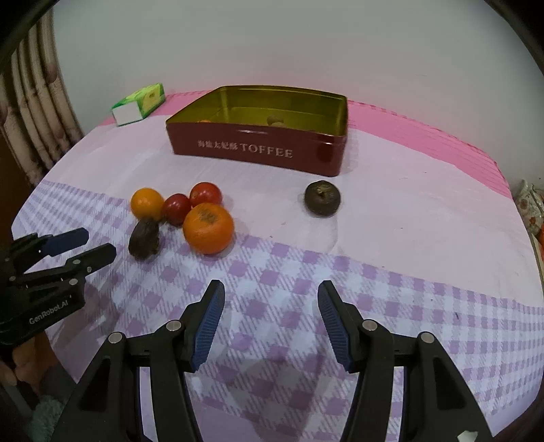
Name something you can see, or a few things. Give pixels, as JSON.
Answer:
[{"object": "curtain", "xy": [37, 112]}]

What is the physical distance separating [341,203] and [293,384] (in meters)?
0.163

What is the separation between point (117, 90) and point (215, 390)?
0.904 meters

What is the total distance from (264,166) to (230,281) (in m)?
0.141

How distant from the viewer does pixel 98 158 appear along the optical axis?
0.964 ft

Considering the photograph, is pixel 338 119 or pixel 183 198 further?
pixel 338 119

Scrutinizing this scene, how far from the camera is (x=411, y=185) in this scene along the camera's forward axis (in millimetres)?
215

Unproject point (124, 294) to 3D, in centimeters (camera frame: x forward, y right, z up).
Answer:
(14.1, -12.4, -5.5)

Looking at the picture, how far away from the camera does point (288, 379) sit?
0.353 ft

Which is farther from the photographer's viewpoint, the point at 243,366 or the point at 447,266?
the point at 447,266

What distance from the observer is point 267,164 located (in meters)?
0.233

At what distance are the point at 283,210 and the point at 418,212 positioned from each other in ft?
0.498

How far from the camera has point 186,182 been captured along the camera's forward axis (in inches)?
8.76

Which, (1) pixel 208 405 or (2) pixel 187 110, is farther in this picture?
(2) pixel 187 110

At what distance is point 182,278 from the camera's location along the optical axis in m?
0.152

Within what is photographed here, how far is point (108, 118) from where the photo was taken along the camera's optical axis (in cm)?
46.5

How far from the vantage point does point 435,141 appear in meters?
0.295

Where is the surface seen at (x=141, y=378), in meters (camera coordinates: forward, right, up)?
(0.101, -0.093, -0.108)
